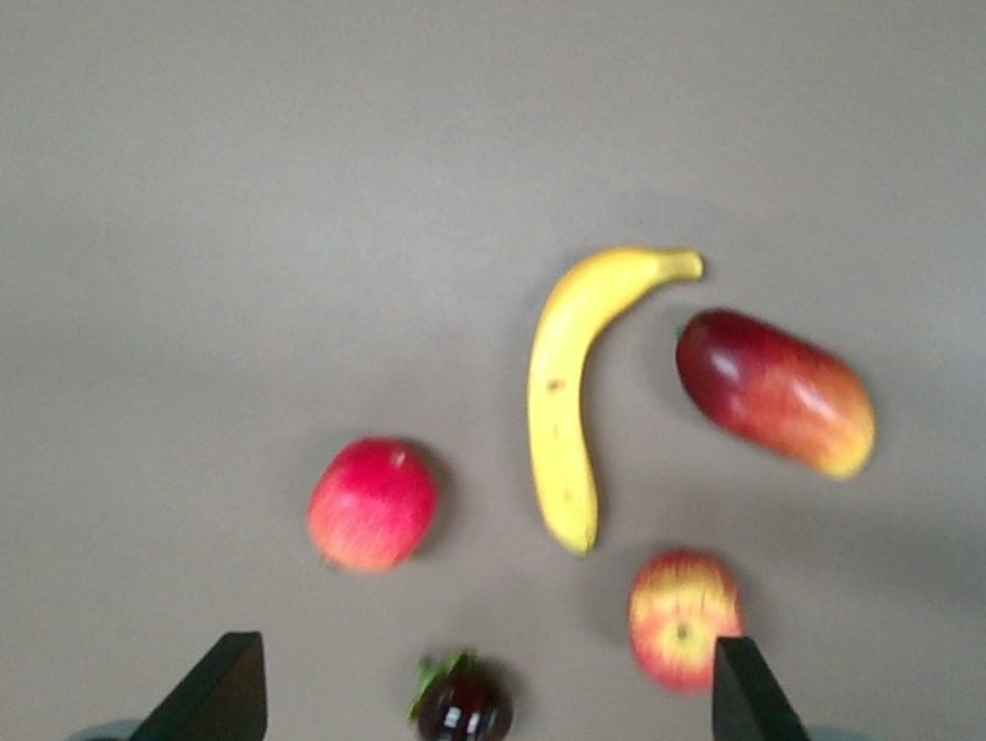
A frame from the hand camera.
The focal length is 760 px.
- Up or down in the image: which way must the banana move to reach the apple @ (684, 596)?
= down
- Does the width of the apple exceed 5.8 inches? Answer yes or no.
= no
